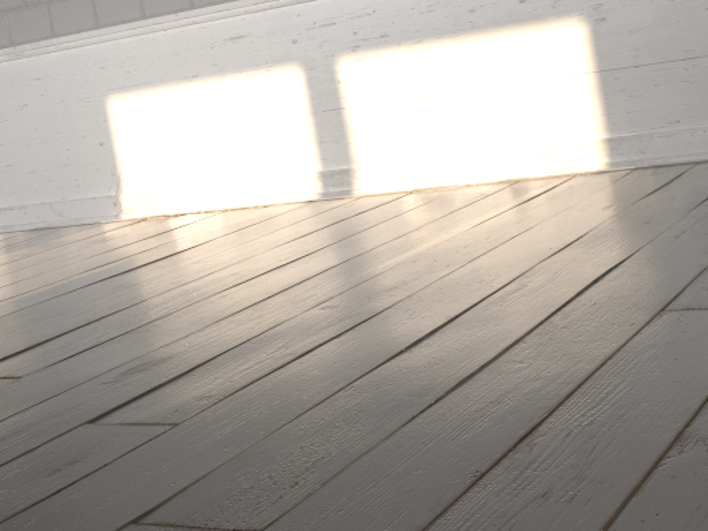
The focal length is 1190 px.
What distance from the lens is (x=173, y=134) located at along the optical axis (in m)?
3.67

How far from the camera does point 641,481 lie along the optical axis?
41.2 inches

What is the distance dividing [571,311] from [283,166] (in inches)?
75.9

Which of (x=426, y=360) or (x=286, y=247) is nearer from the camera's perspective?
(x=426, y=360)

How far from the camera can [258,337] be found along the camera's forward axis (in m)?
1.87

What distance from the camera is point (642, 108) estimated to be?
2.85 metres

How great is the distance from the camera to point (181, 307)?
222cm

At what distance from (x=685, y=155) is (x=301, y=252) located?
96cm

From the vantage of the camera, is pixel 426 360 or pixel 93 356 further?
pixel 93 356

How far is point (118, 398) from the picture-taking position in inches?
66.0

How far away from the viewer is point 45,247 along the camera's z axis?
3.49 metres

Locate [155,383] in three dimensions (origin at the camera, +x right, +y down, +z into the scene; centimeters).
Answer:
(-27, 16, 172)

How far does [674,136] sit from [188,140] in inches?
60.0

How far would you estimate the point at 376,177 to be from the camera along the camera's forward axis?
330 cm

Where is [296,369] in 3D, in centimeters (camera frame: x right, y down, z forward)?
(-8, 14, 164)

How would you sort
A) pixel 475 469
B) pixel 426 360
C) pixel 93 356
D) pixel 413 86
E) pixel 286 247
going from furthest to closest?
pixel 413 86, pixel 286 247, pixel 93 356, pixel 426 360, pixel 475 469

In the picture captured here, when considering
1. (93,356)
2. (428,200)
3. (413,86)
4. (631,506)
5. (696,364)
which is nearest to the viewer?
(631,506)

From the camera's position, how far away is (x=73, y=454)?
147 cm

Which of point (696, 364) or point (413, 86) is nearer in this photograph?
point (696, 364)

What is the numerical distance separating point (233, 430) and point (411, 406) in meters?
0.21

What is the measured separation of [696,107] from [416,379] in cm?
158

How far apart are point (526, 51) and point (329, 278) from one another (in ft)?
3.45

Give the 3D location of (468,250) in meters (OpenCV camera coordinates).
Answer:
(0.21, -0.03, 2.23)
